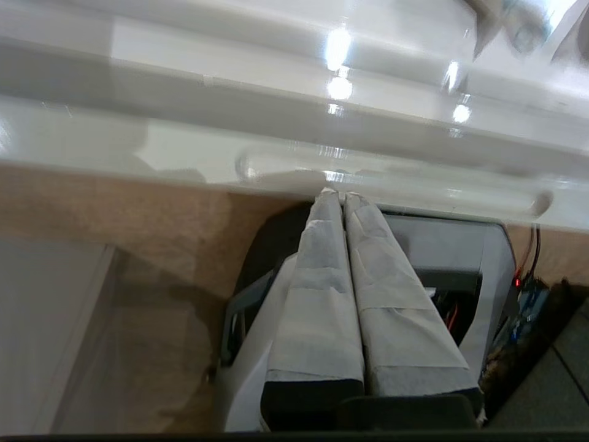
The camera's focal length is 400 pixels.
Query: Distance of point [142, 252] from the lens?
Result: The distance from the camera to point [142, 252] comes out to 33.2 in.
Query: Is point [130, 289] or point [516, 354] the nearer one?
Result: Between point [130, 289] and point [516, 354], the one more in the foreground is point [130, 289].
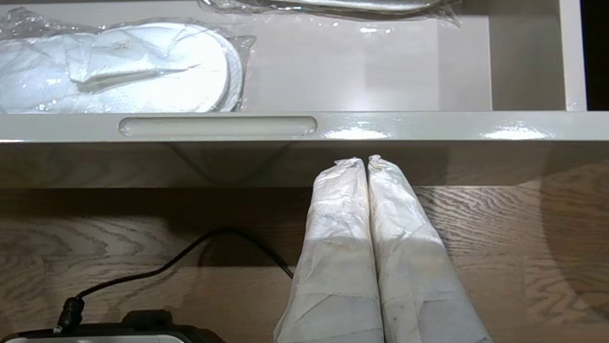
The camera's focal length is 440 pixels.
Query: Distance of point [224, 153] from the lens?
Result: The distance from the camera to point [224, 153] comes out to 12.4 in.
Query: Is point [259, 120] or point [137, 3] the nearer one?
Result: Between point [259, 120] and point [137, 3], the one more in the foreground is point [259, 120].
